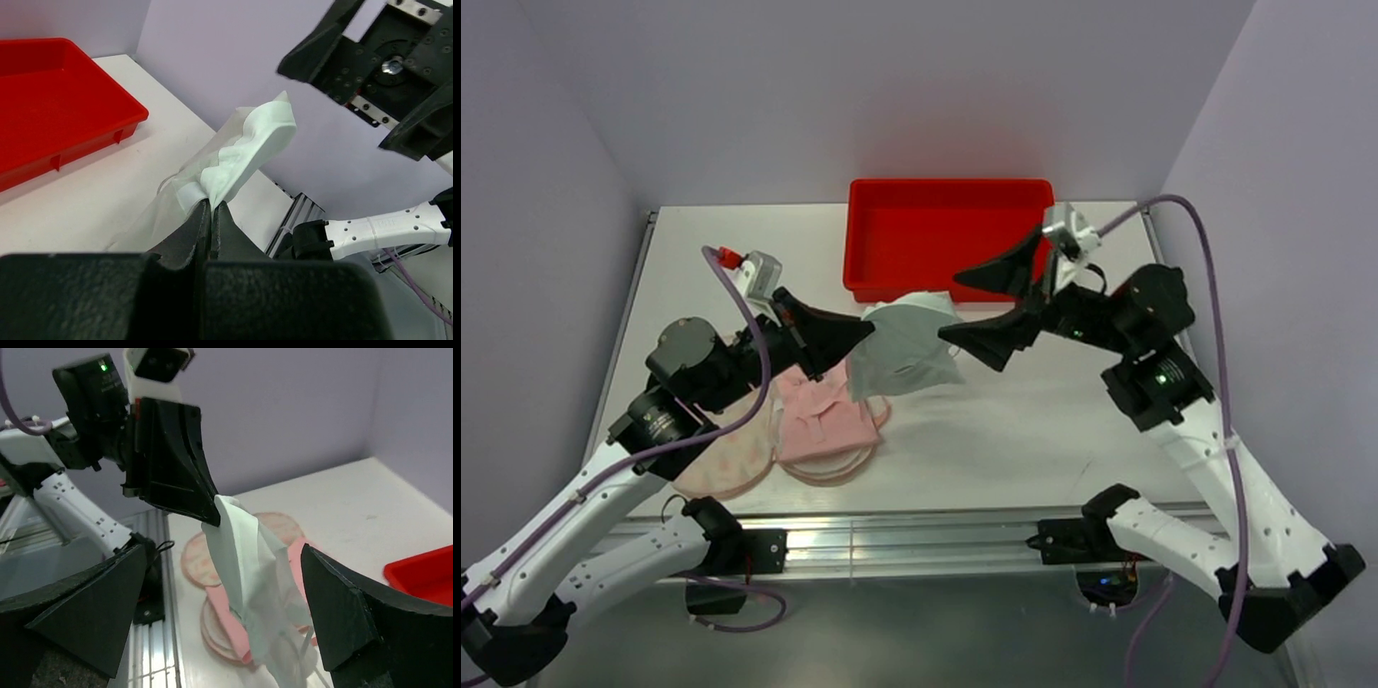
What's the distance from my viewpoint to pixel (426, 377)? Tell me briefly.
Around 25.6 inches.

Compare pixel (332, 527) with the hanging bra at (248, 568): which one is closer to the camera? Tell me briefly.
Closer: the hanging bra at (248, 568)

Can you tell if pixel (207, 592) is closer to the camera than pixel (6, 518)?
yes

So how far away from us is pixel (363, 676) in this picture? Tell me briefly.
About 3.1 inches.

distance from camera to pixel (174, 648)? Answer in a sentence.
Its depth is about 21.3 inches.

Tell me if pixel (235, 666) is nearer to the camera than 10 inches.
no

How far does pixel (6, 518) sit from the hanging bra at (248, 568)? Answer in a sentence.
I'd say 45.4 inches.

